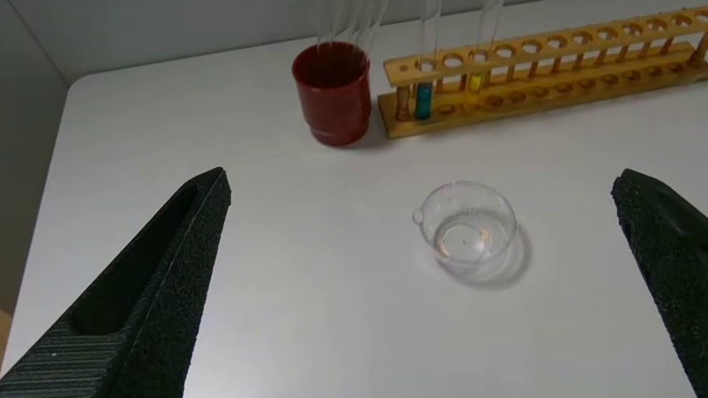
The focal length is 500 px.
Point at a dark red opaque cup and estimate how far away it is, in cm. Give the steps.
Location: (329, 68)
Endpoints: (324, 43), (351, 143)
Size in the image = √((351 − 324)² + (143 − 43)²) = 104 px
Real size ≈ 11.1 cm
Distance from the camera = focal length × real size / size in the image = 500 × 11.1 / 104 = 53.4 cm
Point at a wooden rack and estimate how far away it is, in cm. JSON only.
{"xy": [630, 58], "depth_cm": 59.8}
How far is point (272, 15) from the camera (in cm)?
66.5
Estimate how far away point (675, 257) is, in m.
0.095
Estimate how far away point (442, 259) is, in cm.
45.9
